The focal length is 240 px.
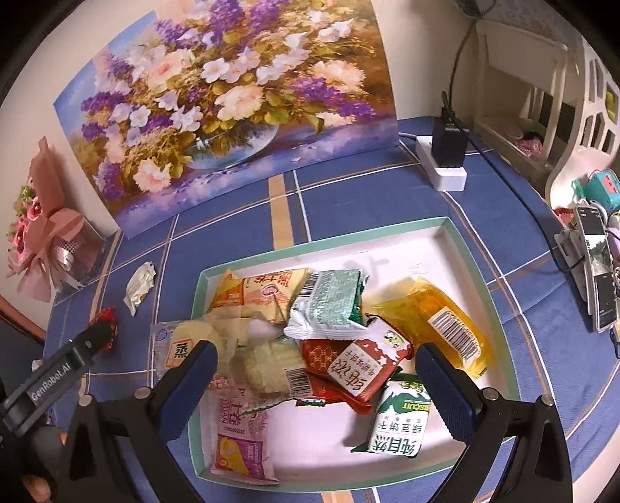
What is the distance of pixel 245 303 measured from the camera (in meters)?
0.216

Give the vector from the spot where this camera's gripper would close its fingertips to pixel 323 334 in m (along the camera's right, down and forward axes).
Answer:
(0.007, 0.016, 0.063)

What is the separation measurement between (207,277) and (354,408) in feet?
0.710

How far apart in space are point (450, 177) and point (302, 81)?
26.0cm

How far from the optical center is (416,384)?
0.156 m

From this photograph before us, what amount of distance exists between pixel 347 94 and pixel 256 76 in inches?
5.70

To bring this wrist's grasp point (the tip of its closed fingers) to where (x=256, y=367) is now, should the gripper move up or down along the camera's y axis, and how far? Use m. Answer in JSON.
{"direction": "down", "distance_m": 0.039}

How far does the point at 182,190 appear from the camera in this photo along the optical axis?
1.221 feet

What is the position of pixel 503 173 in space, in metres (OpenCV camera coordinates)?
(0.330, -0.171, 0.286)

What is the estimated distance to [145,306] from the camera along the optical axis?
0.986 ft

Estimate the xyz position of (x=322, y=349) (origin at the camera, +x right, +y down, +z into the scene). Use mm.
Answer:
(7, 64, 189)

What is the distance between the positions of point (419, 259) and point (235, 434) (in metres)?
0.249

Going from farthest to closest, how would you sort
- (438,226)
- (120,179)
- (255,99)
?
(120,179), (255,99), (438,226)

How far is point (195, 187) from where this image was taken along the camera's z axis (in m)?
0.375

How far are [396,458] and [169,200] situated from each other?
513mm

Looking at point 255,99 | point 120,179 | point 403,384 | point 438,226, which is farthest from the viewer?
point 120,179

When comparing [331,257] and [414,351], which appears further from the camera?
[331,257]

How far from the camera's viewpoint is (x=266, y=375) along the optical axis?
0.169 m

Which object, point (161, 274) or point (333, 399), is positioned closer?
point (333, 399)

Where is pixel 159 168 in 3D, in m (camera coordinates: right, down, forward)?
(-0.277, -0.186, 0.331)

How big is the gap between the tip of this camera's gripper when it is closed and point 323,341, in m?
0.069

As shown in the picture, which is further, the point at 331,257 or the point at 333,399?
the point at 331,257

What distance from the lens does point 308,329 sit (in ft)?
0.639

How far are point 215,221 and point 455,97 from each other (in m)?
0.587

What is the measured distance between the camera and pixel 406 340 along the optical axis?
0.180m

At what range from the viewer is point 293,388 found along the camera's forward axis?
16.4 cm

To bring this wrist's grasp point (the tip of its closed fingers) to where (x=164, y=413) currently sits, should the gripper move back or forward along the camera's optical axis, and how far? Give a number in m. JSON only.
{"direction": "back", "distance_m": 0.074}
